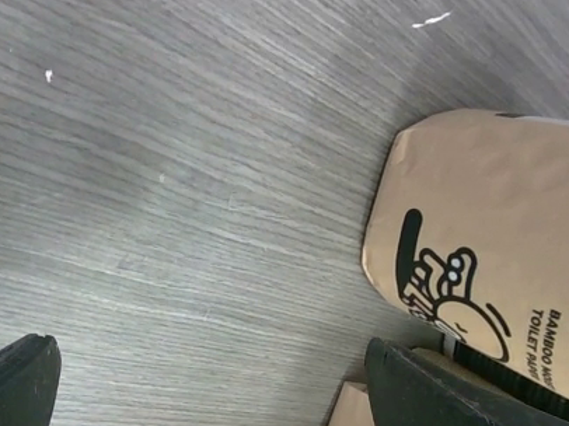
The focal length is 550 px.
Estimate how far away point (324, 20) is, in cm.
20.0
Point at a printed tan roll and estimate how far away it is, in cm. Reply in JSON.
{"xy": [519, 234], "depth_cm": 18.9}
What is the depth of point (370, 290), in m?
0.270
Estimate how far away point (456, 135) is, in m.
0.218
